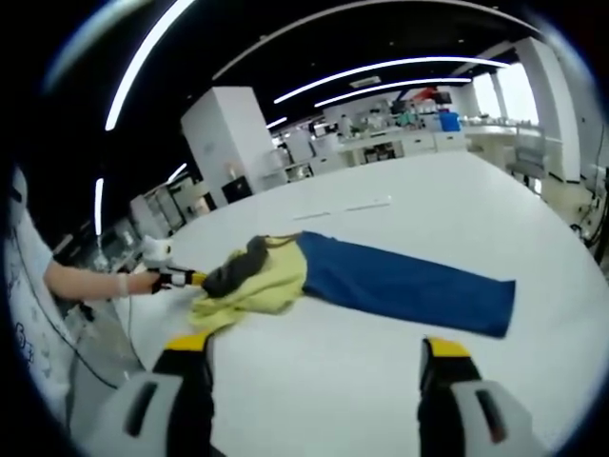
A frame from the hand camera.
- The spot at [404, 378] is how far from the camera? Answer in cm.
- 15.1 cm.
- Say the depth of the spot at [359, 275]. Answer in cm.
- 29.9 cm.
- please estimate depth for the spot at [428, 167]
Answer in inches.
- 22.7 in.
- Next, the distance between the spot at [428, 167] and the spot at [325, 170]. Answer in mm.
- 2011 mm.
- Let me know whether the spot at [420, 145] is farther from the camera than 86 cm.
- Yes.
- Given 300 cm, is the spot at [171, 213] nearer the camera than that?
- No.
